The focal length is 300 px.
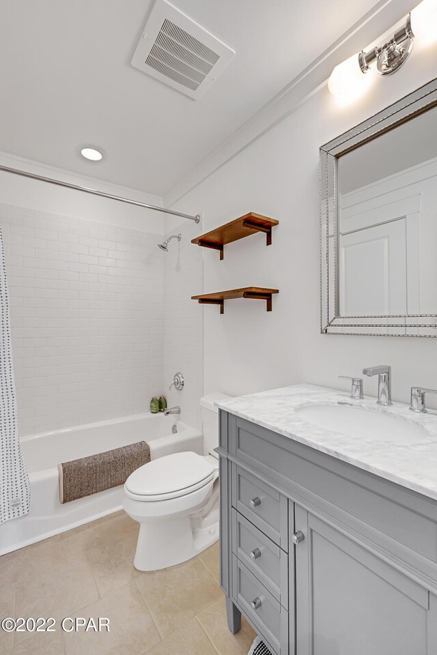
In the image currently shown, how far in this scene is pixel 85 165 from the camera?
91.7 inches

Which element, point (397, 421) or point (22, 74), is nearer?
point (397, 421)

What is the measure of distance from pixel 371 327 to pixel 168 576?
1.51 m

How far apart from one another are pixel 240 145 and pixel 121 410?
2.26m

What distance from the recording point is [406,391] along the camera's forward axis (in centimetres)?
112

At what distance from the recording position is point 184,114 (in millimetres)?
1764

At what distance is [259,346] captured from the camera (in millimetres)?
1781

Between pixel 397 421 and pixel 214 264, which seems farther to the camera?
pixel 214 264

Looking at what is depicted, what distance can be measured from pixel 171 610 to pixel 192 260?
2104 millimetres

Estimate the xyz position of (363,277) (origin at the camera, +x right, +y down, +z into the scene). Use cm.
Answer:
(60, -21, 125)

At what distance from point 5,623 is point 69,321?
1.78 metres

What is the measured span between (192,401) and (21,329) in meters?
1.40

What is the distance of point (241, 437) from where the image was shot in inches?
41.4

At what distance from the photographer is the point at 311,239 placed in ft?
4.82

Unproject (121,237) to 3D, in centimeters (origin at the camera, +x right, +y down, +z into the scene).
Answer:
(-86, -80, 270)

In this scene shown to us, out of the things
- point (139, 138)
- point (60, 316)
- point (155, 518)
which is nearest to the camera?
point (155, 518)

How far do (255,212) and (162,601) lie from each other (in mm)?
2012

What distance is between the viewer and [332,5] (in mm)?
1165

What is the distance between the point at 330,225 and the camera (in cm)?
136

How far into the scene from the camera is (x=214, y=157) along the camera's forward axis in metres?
2.15

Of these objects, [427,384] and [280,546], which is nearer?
[280,546]

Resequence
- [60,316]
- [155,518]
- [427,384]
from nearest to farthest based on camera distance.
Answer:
1. [427,384]
2. [155,518]
3. [60,316]

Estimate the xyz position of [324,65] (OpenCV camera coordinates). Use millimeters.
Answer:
(485, -1199, 1388)
